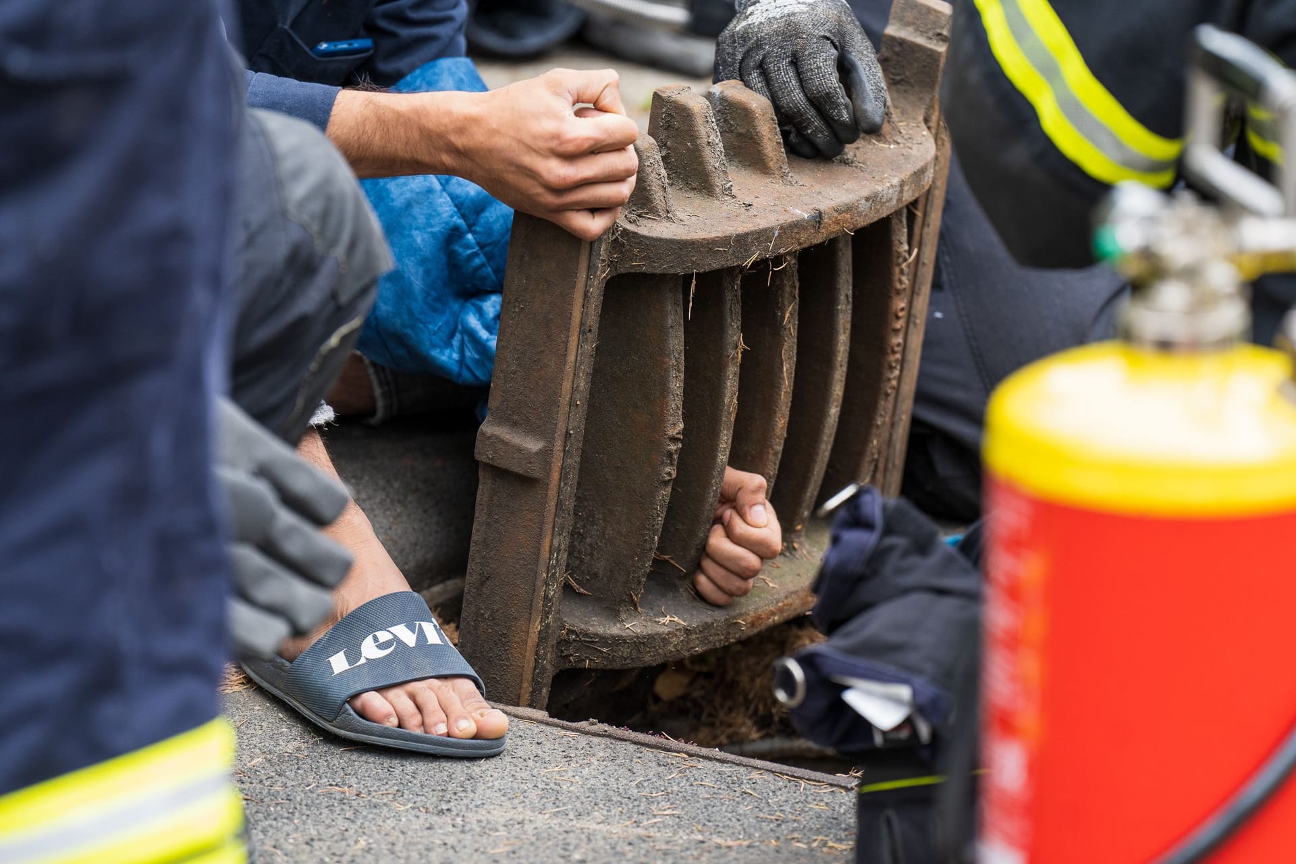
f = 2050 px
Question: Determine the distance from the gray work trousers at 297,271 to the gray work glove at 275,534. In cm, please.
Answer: Close to 15.8 cm.

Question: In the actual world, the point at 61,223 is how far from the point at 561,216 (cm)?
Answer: About 61.7 cm, straight-line.

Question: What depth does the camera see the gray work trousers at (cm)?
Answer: Somewhere near 117.7 cm.

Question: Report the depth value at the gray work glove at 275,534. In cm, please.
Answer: About 112.2 cm.

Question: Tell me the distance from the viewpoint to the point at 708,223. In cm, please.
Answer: The camera is 163.2 cm from the point at 708,223.

